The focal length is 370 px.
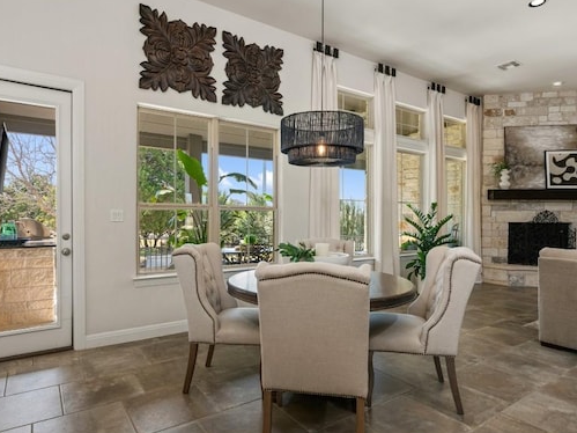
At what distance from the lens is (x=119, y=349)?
327 cm

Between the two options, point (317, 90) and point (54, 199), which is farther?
point (317, 90)

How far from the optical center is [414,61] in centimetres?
539

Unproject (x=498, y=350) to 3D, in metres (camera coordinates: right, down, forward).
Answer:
(1.89, 1.20, 3.33)

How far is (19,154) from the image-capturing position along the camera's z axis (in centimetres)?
307

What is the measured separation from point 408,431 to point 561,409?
1051 mm

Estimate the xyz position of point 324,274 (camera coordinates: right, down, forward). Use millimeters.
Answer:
(160, 263, 1654)

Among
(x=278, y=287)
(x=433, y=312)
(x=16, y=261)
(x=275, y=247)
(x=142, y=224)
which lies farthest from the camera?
(x=275, y=247)

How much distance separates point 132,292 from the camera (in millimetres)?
3531

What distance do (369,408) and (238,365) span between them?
1.10 m

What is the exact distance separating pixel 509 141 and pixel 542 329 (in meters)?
4.48

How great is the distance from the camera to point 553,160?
667 cm

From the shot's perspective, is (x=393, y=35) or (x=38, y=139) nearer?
(x=38, y=139)

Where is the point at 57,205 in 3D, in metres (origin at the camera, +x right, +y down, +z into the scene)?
(-2.04, -0.10, 3.18)

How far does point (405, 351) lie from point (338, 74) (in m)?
3.92

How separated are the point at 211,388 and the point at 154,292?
1.47 metres

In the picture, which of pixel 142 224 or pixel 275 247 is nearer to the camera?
pixel 142 224

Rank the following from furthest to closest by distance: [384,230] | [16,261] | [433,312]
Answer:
[384,230]
[16,261]
[433,312]

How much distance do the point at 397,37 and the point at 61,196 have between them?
167 inches

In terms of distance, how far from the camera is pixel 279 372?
178 cm

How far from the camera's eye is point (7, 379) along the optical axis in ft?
8.61

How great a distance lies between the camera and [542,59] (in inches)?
210

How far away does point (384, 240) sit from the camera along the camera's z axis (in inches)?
213
